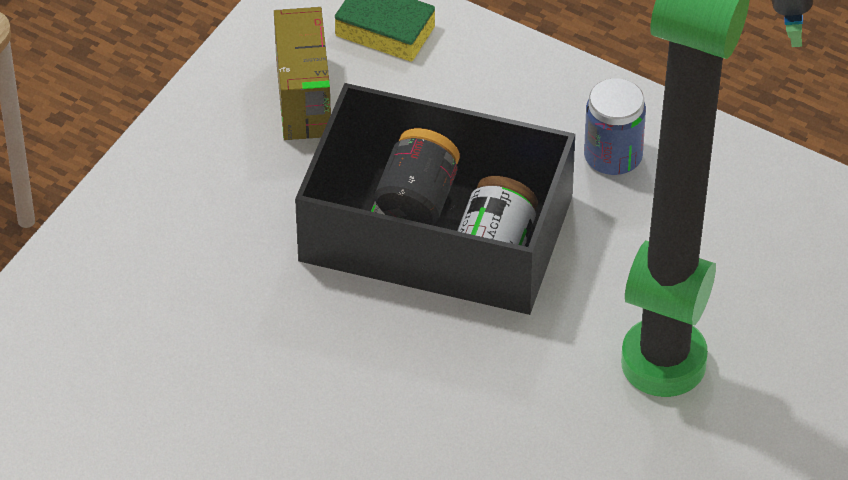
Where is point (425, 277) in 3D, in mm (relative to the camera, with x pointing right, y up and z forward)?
(2, -46, 4204)

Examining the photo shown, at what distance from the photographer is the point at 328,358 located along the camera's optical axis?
13.638 ft

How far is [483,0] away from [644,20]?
27.8 cm

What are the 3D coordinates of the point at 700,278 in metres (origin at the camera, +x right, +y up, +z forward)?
(0.322, -0.045, 3.982)

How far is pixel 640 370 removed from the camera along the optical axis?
161.39 inches

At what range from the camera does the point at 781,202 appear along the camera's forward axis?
431.4 cm

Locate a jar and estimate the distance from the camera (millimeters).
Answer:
(614,126), 4272 millimeters

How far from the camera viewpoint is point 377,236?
4.171 meters

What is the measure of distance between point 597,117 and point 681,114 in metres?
0.494

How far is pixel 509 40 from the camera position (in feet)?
14.748

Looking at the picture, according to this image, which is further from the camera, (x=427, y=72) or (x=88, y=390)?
(x=427, y=72)

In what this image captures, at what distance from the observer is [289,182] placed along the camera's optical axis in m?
4.338

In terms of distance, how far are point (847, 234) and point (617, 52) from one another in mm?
1537

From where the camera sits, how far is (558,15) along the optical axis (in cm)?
582.7

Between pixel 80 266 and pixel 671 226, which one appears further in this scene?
pixel 80 266

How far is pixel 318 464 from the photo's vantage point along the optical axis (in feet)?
13.303
